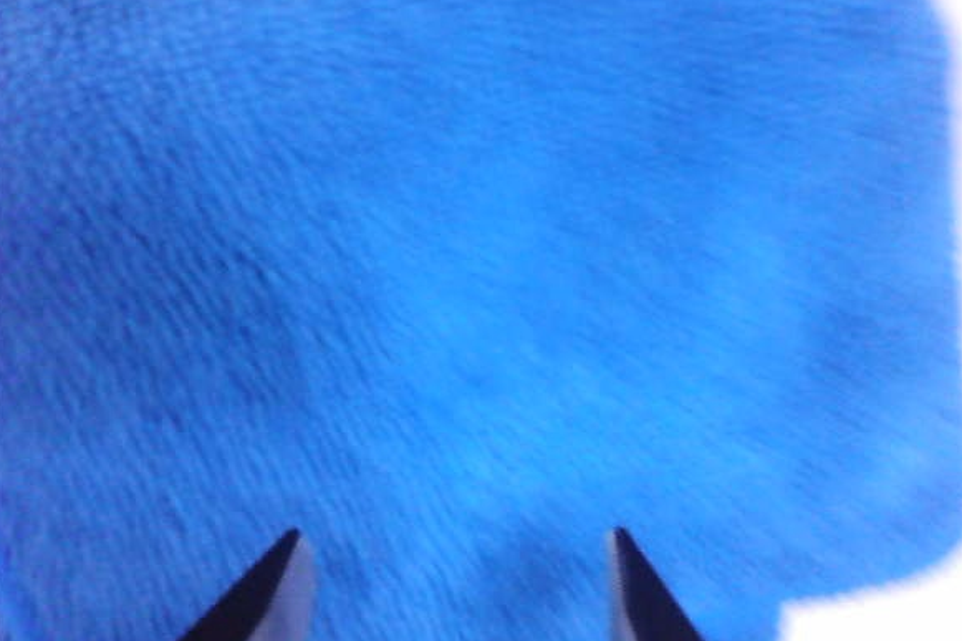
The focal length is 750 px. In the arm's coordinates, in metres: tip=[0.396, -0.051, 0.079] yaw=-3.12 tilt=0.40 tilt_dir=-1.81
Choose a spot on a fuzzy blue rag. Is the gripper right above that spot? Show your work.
Fuzzy blue rag: pixel (456, 254)
Spot straight below the gripper: (459, 443)
Error right in the image ≈ 0.000 m
Error up in the image ≈ 0.032 m
Image right, in the arm's axes = (cos(yaw), sin(yaw)) = (cos(-3.12), sin(-3.12)) = (-1.000, -0.022)
Image up, in the arm's axes = (-sin(yaw), cos(yaw)) = (0.022, -1.000)
Move = error right · image right + error up · image up = 0.000 · (-1.000, -0.022) + 0.032 · (0.022, -1.000) = (0.001, -0.032) m
Target = tip + move = (0.396, -0.051) + (0.001, -0.032) = (0.397, -0.083) m
Distance to move = √(0.001² + (-0.032)²) = 0.032 m
Lined up (within 0.02 m)? 0.032 ≥ 0.02, so no
